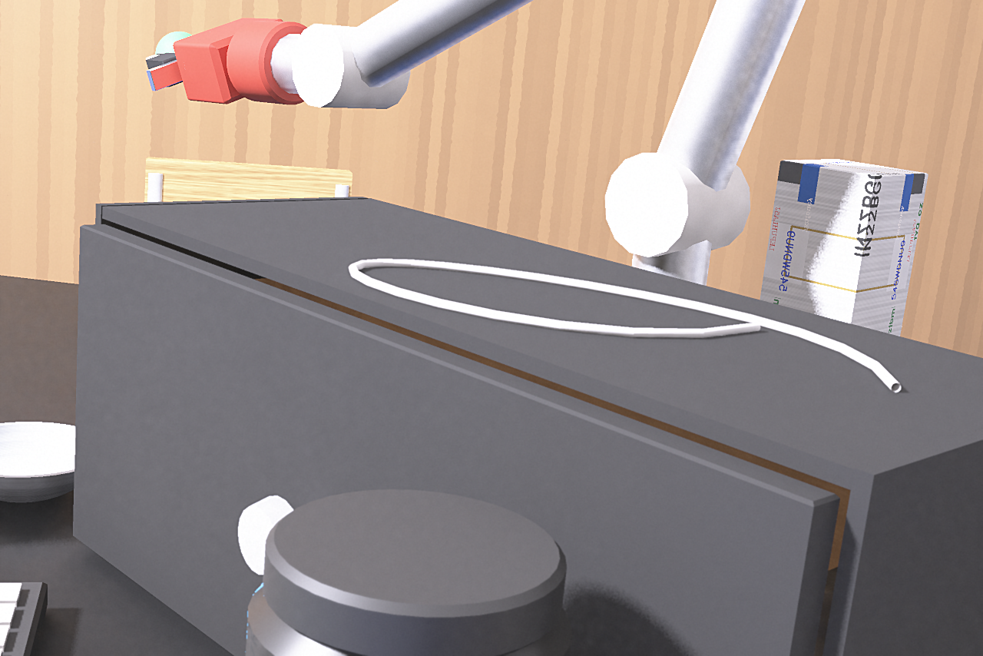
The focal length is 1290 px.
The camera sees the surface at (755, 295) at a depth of 13.3 ft.
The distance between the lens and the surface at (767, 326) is 1.5 ft.
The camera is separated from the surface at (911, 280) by 13.7 ft.
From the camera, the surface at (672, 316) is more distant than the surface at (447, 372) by 0.2 ft.
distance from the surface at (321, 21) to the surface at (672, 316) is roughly 10.5 ft
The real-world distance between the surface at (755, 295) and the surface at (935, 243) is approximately 2.1 ft.
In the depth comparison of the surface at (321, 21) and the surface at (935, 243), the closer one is the surface at (321, 21).
